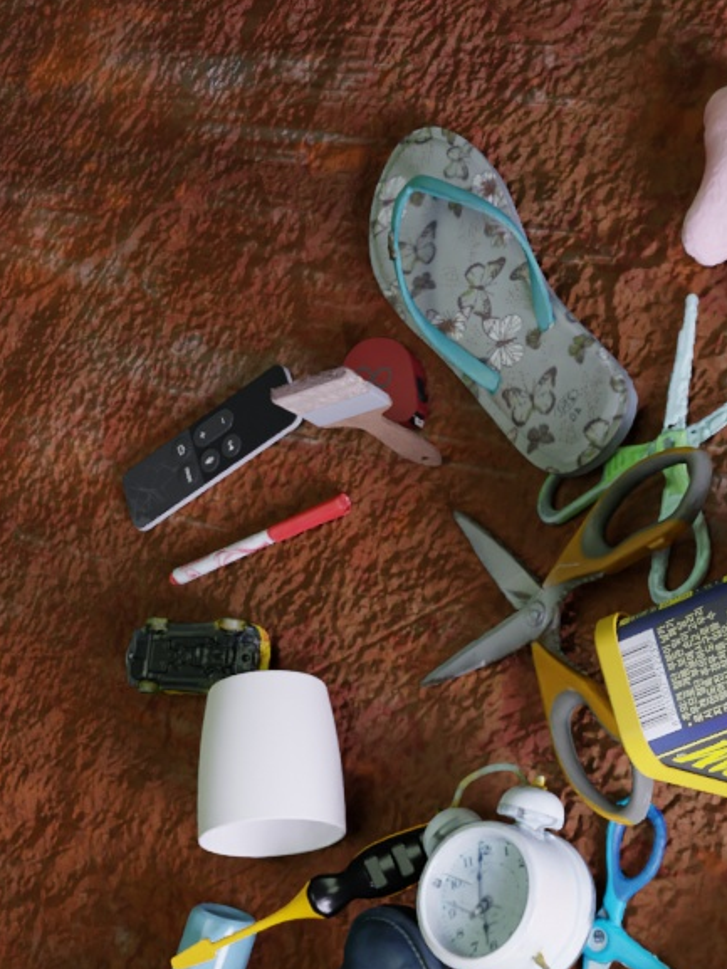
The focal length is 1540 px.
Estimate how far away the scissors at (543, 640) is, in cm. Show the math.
Edge pixels: (691, 449), (619, 824)
Actual size across the view ≈ 20.1 cm
Size in pixels = √((691 − 619)² + (824 − 449)²) = 382 px
Depth = focal length × actual size ÷ size in pixels = 1540 × 20.1 ÷ 382 = 81.0 cm
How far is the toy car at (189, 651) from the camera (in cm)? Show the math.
Edge pixels: (124, 657), (271, 657)
Actual size across the view ≈ 9.1 cm
Size in pixels = 271 − 124 = 147 px
Depth = focal length × actual size ÷ size in pixels = 1540 × 9.1 ÷ 147 = 95.3 cm
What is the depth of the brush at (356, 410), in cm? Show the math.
Edge pixels: (271, 392), (439, 454)
Actual size across the view ≈ 9.8 cm
Size in pixels = √((439 − 271)² + (454 − 392)²) = 179 px
Depth = focal length × actual size ÷ size in pixels = 1540 × 9.8 ÷ 179 = 84.3 cm
